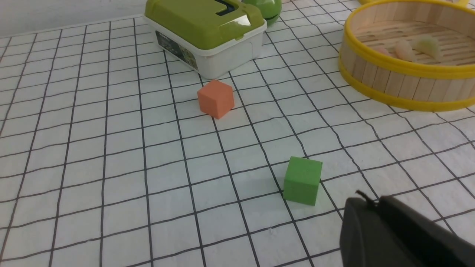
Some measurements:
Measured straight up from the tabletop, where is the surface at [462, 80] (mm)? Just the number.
48
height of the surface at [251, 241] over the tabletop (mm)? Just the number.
0
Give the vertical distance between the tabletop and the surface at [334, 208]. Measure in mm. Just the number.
0
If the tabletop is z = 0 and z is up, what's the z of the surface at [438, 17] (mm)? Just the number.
47
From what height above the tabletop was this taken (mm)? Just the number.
302
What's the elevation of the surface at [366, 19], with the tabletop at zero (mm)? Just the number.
44
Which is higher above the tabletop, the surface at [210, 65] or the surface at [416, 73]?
surface at [416, 73]
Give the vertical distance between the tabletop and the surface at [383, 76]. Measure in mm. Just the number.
38
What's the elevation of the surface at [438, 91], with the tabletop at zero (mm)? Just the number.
31
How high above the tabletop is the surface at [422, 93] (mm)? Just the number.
27
